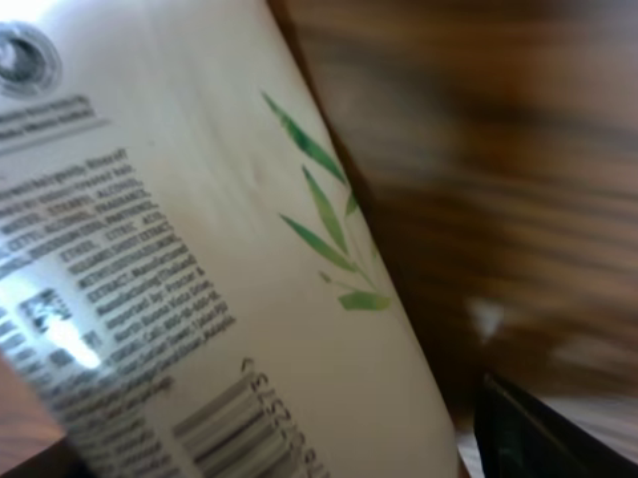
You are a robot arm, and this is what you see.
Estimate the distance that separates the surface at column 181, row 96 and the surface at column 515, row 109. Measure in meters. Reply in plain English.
The surface at column 181, row 96 and the surface at column 515, row 109 are 0.054 meters apart.

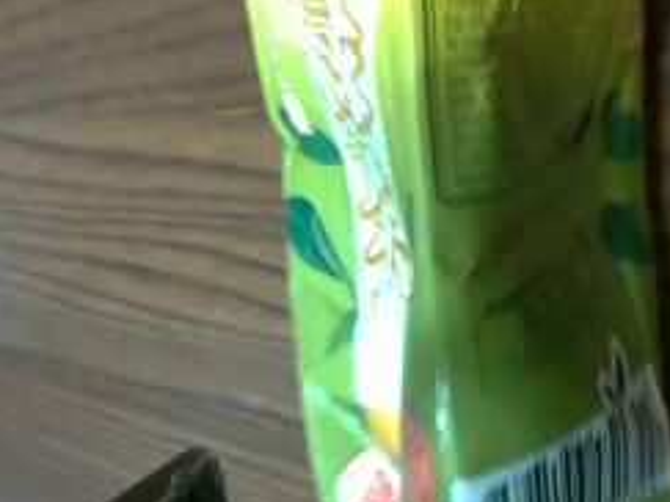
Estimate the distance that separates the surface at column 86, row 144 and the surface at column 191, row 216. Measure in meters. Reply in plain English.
The surface at column 86, row 144 and the surface at column 191, row 216 are 0.041 meters apart.

